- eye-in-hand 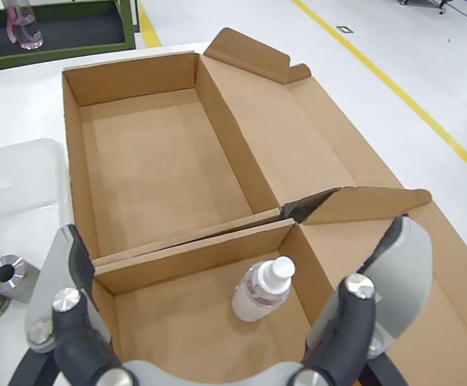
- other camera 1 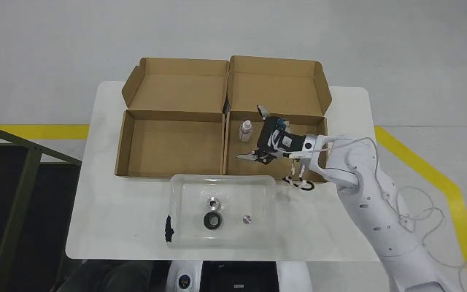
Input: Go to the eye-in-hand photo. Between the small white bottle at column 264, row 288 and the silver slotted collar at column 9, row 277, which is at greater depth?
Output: The silver slotted collar.
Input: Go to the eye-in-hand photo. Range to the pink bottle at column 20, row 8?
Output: 0.762 m.
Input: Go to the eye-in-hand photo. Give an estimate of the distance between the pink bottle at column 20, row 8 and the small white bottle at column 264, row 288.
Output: 1.082 m.
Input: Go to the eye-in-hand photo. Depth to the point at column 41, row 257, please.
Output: 0.304 m.
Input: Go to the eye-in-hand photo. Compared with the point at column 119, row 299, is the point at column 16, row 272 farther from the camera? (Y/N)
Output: N.
